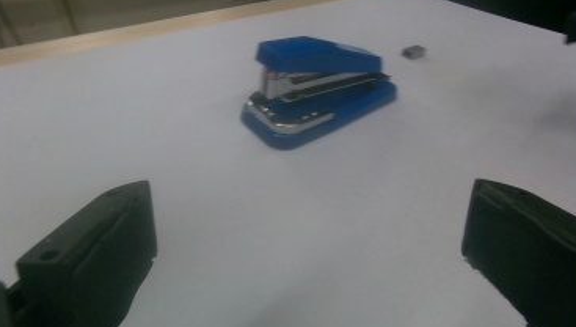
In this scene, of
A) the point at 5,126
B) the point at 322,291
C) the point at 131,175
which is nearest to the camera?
the point at 322,291

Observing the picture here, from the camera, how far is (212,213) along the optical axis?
0.19m

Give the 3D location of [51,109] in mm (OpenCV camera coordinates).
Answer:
(-180, -41, 251)

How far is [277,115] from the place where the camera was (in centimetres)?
23.6

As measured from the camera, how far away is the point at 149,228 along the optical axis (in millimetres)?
81

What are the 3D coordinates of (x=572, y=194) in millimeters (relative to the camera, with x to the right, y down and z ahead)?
(185, 20, 229)

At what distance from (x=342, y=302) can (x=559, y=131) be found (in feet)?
0.82

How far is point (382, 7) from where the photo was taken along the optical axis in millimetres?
494

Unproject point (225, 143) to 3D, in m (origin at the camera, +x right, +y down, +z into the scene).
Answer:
(-0.044, -0.014, 0.236)

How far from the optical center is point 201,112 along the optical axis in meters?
0.26

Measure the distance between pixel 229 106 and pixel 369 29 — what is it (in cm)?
24.4

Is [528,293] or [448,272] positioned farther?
[448,272]

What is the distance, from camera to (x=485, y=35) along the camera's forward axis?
17.33 inches

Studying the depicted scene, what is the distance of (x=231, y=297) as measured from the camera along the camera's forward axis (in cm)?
15.3

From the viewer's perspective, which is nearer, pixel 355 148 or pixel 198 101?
pixel 355 148

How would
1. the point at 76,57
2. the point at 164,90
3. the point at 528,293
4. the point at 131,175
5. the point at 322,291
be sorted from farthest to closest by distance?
the point at 76,57
the point at 164,90
the point at 131,175
the point at 322,291
the point at 528,293

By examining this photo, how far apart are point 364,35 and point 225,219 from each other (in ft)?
1.03

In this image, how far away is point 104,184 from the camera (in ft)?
0.65

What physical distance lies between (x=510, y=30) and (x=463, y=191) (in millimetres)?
353

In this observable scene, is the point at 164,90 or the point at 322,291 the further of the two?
the point at 164,90

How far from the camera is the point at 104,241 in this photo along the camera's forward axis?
0.06 m

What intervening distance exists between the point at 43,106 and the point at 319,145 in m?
0.21

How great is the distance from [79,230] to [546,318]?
0.304 ft
